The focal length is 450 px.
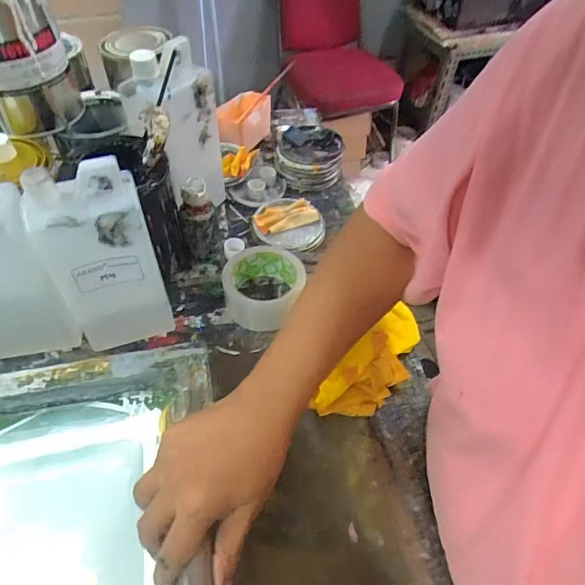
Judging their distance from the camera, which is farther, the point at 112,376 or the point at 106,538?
the point at 112,376

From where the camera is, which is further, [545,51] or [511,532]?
[511,532]

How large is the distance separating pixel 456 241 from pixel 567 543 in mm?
181

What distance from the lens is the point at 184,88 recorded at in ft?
1.627

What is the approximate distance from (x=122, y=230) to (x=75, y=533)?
272 millimetres

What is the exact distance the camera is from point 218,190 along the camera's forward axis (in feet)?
2.069

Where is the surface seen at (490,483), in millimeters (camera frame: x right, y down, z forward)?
(130, 126, 297)

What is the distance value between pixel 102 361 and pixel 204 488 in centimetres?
20.9

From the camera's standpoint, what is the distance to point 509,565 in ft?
0.949

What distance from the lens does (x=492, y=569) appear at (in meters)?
0.309

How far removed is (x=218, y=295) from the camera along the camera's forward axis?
1.921 feet

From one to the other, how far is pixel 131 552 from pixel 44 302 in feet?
0.826

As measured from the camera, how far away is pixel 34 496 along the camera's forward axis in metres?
0.414

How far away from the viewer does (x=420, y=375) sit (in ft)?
1.678

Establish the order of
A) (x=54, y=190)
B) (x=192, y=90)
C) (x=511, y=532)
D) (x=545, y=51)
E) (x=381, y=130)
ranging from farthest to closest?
(x=381, y=130), (x=192, y=90), (x=54, y=190), (x=511, y=532), (x=545, y=51)

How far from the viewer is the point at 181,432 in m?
0.349

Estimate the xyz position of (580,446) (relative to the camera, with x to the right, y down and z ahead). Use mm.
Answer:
(146, 78, 230)

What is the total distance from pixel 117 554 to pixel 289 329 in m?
0.246

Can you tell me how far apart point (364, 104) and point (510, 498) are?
1816 mm

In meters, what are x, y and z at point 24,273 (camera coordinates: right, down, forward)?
(-0.250, -0.017, 0.422)

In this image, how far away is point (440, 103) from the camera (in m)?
2.038

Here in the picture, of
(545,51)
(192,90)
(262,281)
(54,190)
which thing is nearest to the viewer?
(545,51)

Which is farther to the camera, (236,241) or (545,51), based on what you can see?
(236,241)
